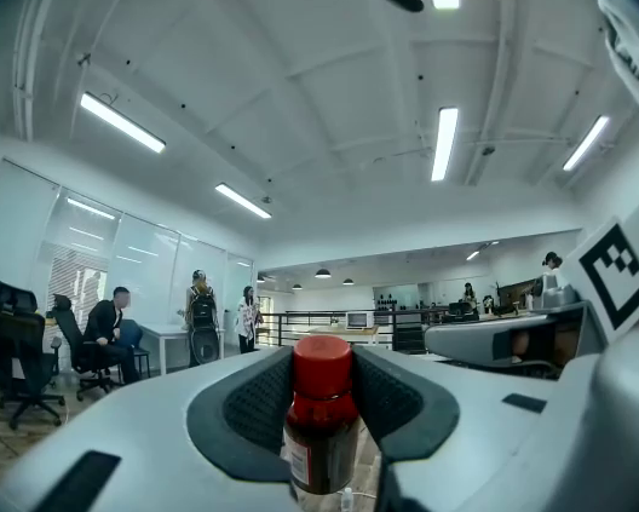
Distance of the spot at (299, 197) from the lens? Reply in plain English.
From where the picture was taken, the spot at (299, 197) is about 432.9 cm away.
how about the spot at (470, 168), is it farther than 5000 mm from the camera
no
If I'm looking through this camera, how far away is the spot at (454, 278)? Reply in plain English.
Seen from the camera, the spot at (454, 278) lies at a depth of 460.0 cm.
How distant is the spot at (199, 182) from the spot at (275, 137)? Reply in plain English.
The segment joining the spot at (275, 137) and the spot at (199, 182) has a length of 191.1 cm.
